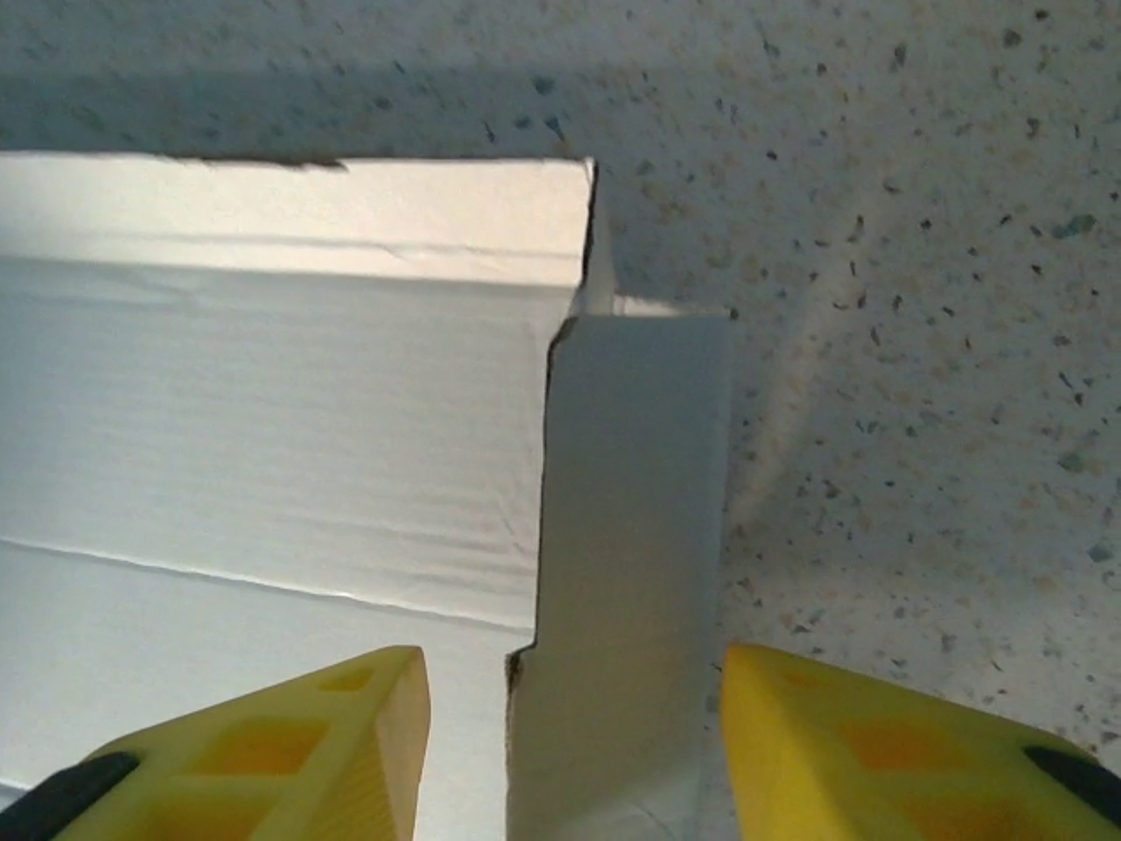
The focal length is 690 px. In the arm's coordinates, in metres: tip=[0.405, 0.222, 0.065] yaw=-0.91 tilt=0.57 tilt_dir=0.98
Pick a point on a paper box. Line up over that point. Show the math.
Paper box: pixel (293, 389)
Where the gripper would land: (573, 682)
Offset right in the image ≈ -0.075 m
Offset up in the image ≈ 0.049 m
Image right, in the arm's axes = (cos(yaw), sin(yaw)) = (cos(-0.91), sin(-0.91)) = (0.614, -0.790)
Image up, in the arm's axes = (-sin(yaw), cos(yaw)) = (0.790, 0.614)
Move = offset right × image right + offset up × image up = -0.075 × (0.614, -0.790) + 0.049 × (0.790, 0.614) = (-0.007, 0.089) m
Target = tip + move = (0.405, 0.222) + (-0.007, 0.089) = (0.398, 0.311) m
Length of the move = √((-0.007)² + 0.089²) = 0.089 m
Lined up before the move (within 0.02 m)? 0.089 ≥ 0.02, so no
